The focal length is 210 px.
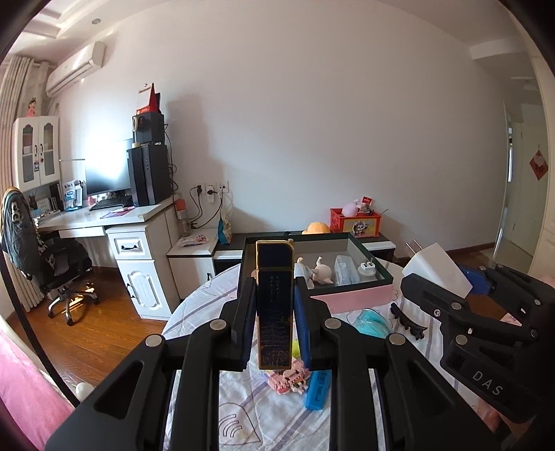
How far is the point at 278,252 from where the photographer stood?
0.108 m

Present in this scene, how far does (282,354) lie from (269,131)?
144.9cm

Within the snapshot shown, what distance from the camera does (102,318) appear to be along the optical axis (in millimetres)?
1099

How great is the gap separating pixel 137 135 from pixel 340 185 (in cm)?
142.6

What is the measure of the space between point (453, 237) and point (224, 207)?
92.21 inches

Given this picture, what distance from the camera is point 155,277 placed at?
3.496 ft

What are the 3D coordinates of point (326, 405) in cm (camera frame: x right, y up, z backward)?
(6.3, -20.9, -18.2)

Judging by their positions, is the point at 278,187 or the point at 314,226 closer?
the point at 314,226

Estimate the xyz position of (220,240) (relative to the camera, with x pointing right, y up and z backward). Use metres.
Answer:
(-0.342, -0.084, -1.378)

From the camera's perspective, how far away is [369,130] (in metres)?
1.375

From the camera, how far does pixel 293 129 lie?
1.358m

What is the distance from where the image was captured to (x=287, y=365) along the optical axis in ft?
0.341

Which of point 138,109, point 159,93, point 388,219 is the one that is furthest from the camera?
point 388,219

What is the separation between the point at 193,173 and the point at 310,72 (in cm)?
113.2

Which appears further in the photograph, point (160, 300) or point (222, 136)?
point (222, 136)

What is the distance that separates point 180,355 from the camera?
63 millimetres

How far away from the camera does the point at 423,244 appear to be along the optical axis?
1.705 m

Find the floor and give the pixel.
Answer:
(90,332)
